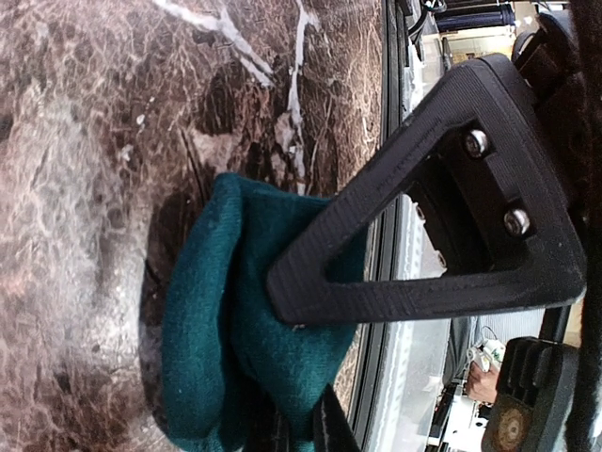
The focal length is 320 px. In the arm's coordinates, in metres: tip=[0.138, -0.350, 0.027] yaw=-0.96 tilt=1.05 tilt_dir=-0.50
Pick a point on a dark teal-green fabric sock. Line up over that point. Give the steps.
Dark teal-green fabric sock: pixel (229, 352)
Where the gripper would land: (260, 383)
Error right in the image ≈ -0.018 m
Error up in the image ≈ 0.018 m
Image right, in the arm's axes = (cos(yaw), sin(yaw)) = (cos(-0.96), sin(-0.96)) = (0.574, -0.819)
Image up, in the arm's axes = (-sin(yaw), cos(yaw)) = (0.819, 0.574)
Move = error right × image right + error up × image up = -0.018 × (0.574, -0.819) + 0.018 × (0.819, 0.574) = (0.004, 0.025) m
Goal = tip + move = (0.138, -0.350) + (0.004, 0.025) = (0.142, -0.325) m
Length of the move = √(0.004² + 0.025²) = 0.025 m
Already lined up (within 0.02 m)? 0.025 ≥ 0.02, so no
